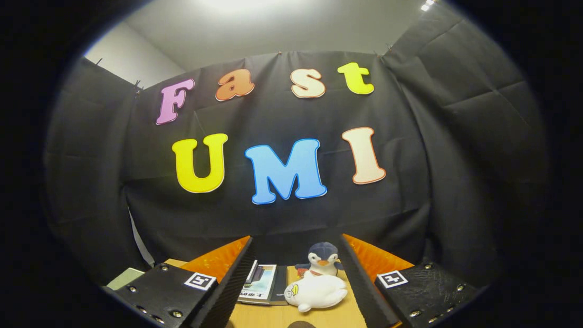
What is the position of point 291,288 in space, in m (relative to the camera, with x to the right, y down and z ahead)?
(-0.004, 0.422, 0.387)

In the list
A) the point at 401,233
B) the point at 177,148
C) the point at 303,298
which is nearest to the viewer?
the point at 303,298

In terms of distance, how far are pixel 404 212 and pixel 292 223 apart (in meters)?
0.553

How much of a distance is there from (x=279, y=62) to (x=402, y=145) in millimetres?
915

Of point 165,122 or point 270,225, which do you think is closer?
point 270,225

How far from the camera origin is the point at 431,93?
0.582 metres

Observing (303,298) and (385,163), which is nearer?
(303,298)

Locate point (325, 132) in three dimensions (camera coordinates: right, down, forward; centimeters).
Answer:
(16.2, -17.8, 81.4)

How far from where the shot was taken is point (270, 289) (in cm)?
41.1

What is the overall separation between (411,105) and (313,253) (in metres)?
0.969

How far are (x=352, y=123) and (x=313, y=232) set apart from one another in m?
0.636

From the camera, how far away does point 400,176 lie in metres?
0.723

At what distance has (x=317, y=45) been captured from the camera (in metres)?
1.771

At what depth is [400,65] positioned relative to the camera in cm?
75.6

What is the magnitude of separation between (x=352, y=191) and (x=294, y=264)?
0.498 meters

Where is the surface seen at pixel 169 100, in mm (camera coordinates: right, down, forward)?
(-847, -511, 899)

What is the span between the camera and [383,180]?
744 mm

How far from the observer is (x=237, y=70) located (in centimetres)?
92.7

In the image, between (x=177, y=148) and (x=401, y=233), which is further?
(x=177, y=148)

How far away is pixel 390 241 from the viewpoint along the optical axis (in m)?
0.663

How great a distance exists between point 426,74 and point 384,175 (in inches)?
27.15

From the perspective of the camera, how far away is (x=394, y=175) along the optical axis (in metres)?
0.736

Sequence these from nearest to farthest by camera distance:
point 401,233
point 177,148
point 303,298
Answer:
point 303,298, point 401,233, point 177,148
